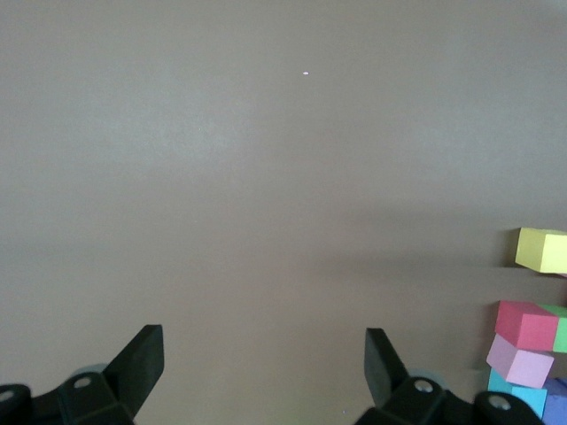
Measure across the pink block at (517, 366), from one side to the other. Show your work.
Actual size ≈ 6.1 cm
Edge pixels: (511, 382), (524, 349)
Size in the image = √((524 − 511)² + (382 − 349)²) = 35 px
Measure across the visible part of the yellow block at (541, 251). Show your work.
Actual size ≈ 6.8 cm
Edge pixels: (540, 272), (544, 229)
Size in the image = √((544 − 540)² + (272 − 229)²) = 43 px
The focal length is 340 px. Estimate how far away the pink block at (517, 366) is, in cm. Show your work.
Distance = focal length × actual size / size in the image = 340 × 6.1 / 35 = 59.3 cm
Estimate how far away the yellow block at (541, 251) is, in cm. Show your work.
Distance = focal length × actual size / size in the image = 340 × 6.8 / 43 = 53.8 cm
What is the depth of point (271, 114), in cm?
56.3
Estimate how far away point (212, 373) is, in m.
0.63
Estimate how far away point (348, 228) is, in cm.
59.1
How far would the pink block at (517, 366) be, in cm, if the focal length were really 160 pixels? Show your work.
Distance = focal length × actual size / size in the image = 160 × 6.1 / 35 = 27.9 cm
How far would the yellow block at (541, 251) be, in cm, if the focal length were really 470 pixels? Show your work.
Distance = focal length × actual size / size in the image = 470 × 6.8 / 43 = 74.3 cm
